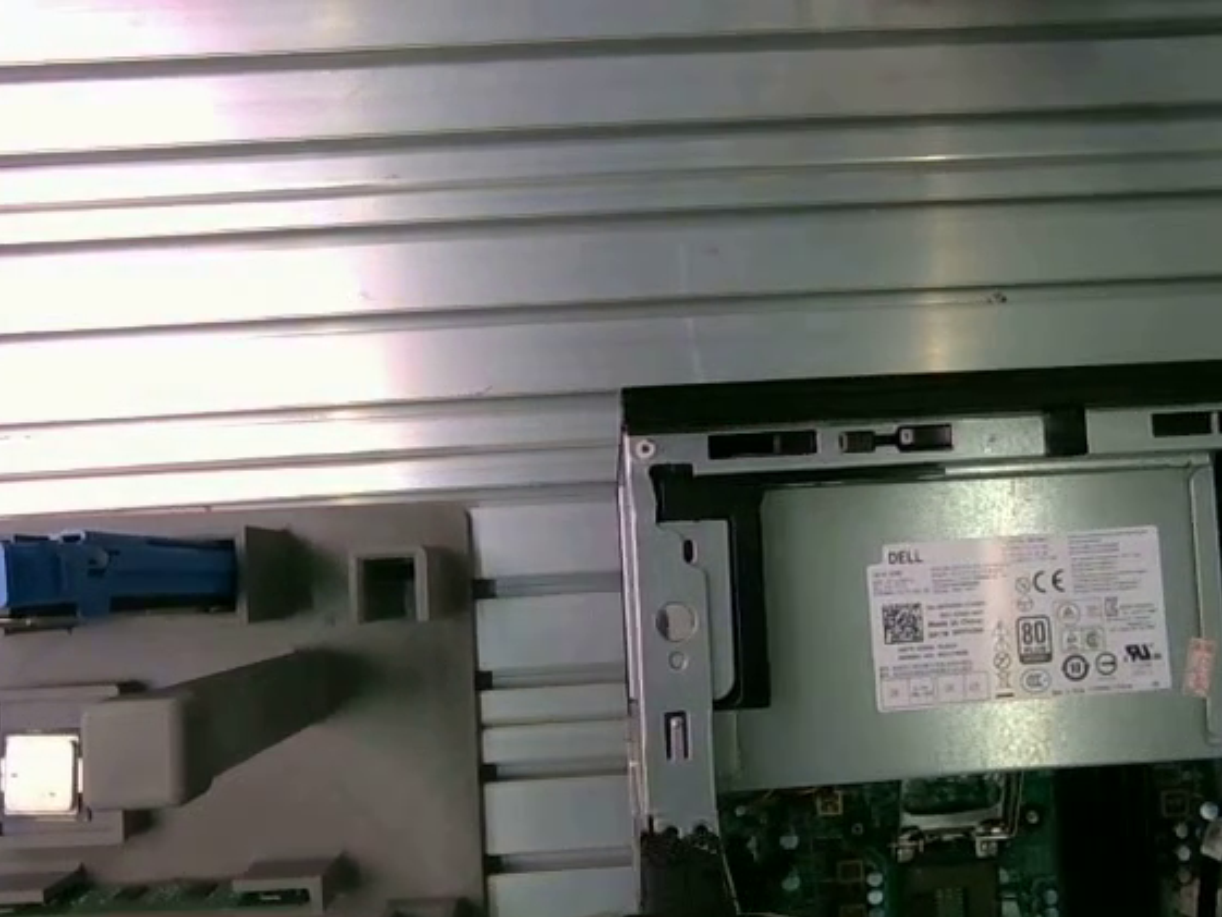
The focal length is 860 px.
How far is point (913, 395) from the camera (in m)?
0.210
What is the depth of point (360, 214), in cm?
37.9
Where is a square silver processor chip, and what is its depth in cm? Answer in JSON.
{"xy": [38, 763], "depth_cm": 34.9}
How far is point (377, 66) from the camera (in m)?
0.380
